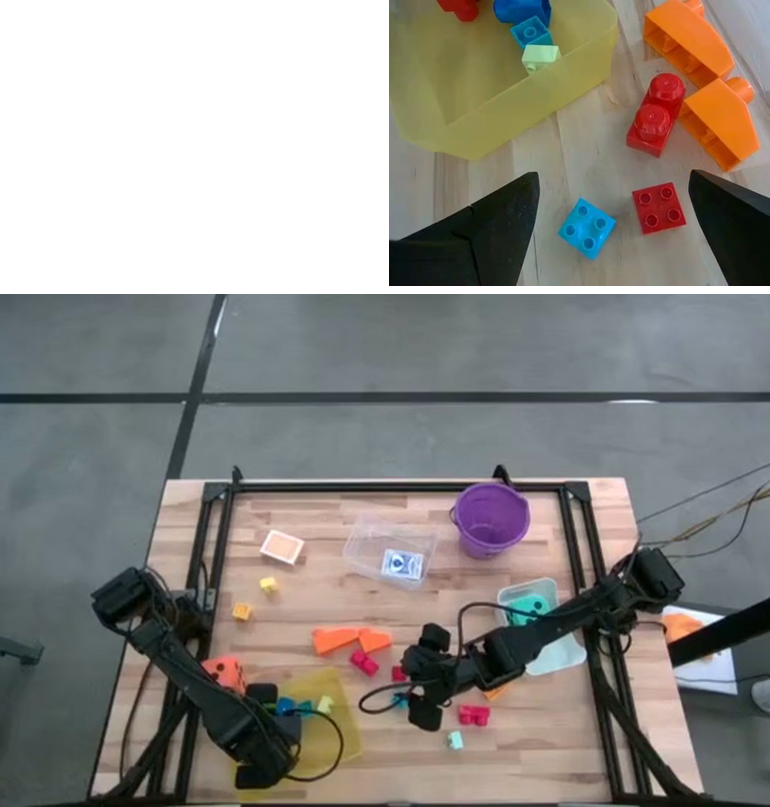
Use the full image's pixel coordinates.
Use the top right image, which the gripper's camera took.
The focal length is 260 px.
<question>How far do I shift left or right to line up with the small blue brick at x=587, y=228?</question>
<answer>Estimate: 1.7 cm left.</answer>
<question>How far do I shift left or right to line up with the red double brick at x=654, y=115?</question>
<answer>Estimate: 3.4 cm right.</answer>
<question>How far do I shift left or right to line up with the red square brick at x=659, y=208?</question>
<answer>Estimate: 3.5 cm right.</answer>
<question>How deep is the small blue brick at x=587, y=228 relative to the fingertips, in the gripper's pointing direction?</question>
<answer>About 5.6 cm, forward only.</answer>
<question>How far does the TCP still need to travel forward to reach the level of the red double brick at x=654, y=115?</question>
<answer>That'd be 9.5 cm.</answer>
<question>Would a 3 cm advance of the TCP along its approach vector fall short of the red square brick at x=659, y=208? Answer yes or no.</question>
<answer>yes</answer>
